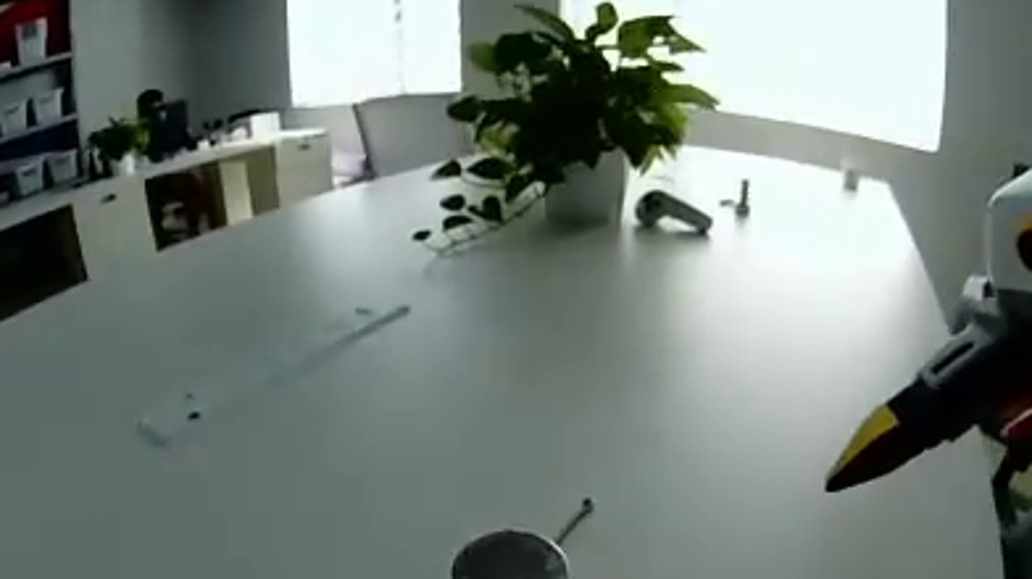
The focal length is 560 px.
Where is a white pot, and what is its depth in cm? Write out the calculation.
Position in the image: (593, 193)
Edge pixels: (551, 188), (625, 188)
Size in the image = 625 − 551 = 74 px
Real size ≈ 11.8 cm
Depth = focal length × real size / size in the image = 560 × 11.8 / 74 = 89.3 cm
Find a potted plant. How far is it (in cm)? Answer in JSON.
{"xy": [593, 101], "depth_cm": 76.3}
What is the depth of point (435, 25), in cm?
285.4
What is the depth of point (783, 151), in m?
2.060
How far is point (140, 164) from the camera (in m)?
2.650
